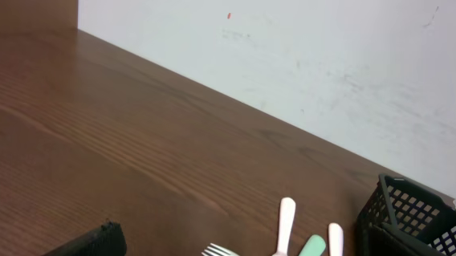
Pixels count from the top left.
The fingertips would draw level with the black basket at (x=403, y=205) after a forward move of 23 centimetres.
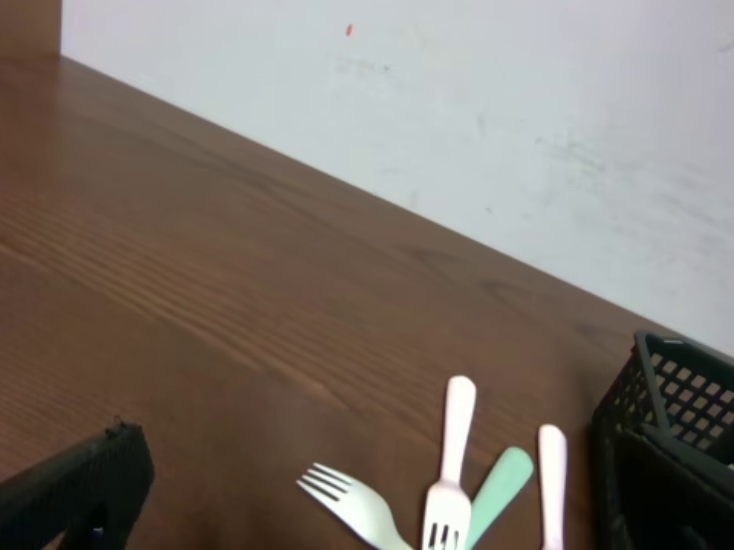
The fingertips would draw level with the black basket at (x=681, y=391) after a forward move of 23 centimetres.
